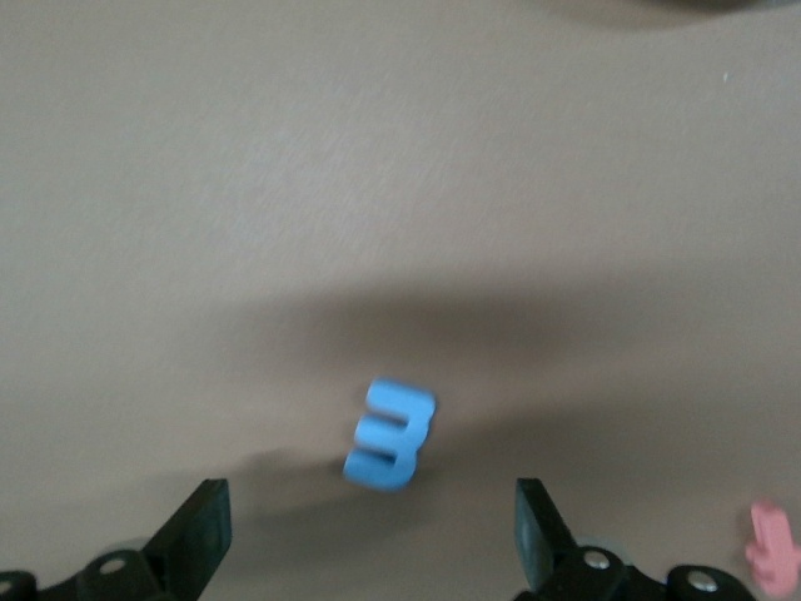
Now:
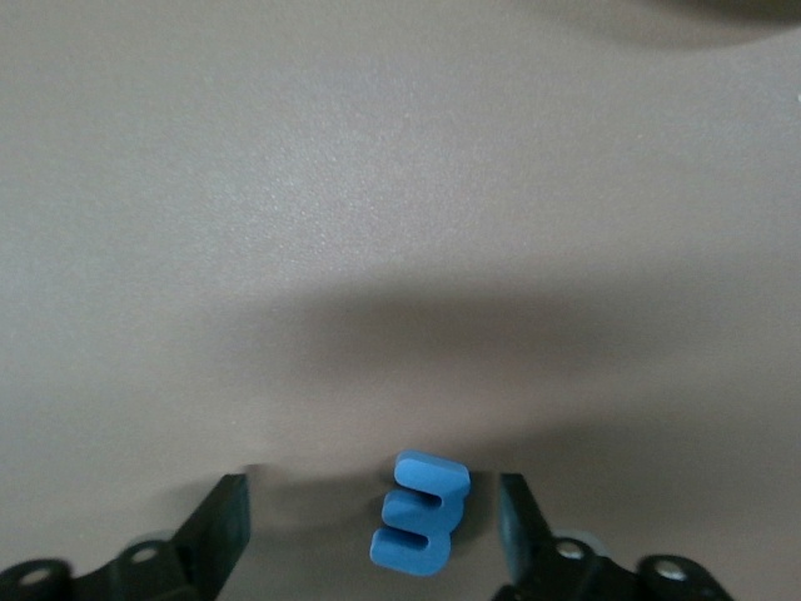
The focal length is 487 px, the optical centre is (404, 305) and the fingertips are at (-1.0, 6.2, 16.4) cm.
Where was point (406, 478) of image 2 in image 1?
[376, 404]
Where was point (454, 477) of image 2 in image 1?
[421, 403]
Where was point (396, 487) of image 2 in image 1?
[368, 413]
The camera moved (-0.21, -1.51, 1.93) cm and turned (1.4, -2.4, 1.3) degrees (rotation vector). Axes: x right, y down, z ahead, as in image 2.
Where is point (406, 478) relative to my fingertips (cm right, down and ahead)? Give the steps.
Match in image 1: (376, 404)
Lens distortion: small
Corrected for the turn = (376, 404) rotated by (-1.4, 2.4, -1.3) degrees = (399, 417)
Disparity in y = 417 − 478 = -61 px
Pixels from centre = 417 − 305 = 112 px
Depth = (focal length × move down − pixels from centre × move ahead) ÷ disparity = (487 × (-1.51) − 112 × 1.93) ÷ (-61) = (-735.37 − 216.16) ÷ (-61) = -951.53 ÷ (-61) = 15.6 cm
Right of the camera = (x − centre x) × depth ÷ focal length = (406 − 404) × 15.6 ÷ 487 = 0.1 cm
Down from the camera = (y − centre y) × depth ÷ focal length = (478 − 305) × 15.6 ÷ 487 = 5.5 cm
From the fingertips = (right, down, depth) − fingertips = (0.1, 5.5, 15.6) − (-1.0, 6.2, 16.4) = (1.1, -0.7, -0.8) cm
Would the fingertips close on that exact spot? yes
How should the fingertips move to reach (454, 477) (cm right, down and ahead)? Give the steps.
Match in image 1: (421, 403)
Lens distortion: small
Corrected for the turn = (421, 403) rotated by (-1.4, 2.4, -1.3) degrees = (444, 415)
Disparity in y = 415 − 477 = -62 px
Pixels from centre = 415 − 305 = 110 px
Depth = (focal length × move down − pixels from centre × move ahead) ÷ disparity = (487 × (-1.51) − 110 × 1.93) ÷ (-62) = (-735.37 − 212.3) ÷ (-62) = -947.67 ÷ (-62) = 15.3 cm
Right of the camera = (x − centre x) × depth ÷ focal length = (454 − 404) × 15.3 ÷ 487 = 1.6 cm
Down from the camera = (y − centre y) × depth ÷ focal length = (477 − 305) × 15.3 ÷ 487 = 5.4 cm
From the fingertips = (right, down, depth) − fingertips = (1.6, 5.4, 15.3) − (-1.0, 6.2, 16.4) = (2.6, -0.8, -1.1) cm
Would the fingertips close on that exact spot? maybe
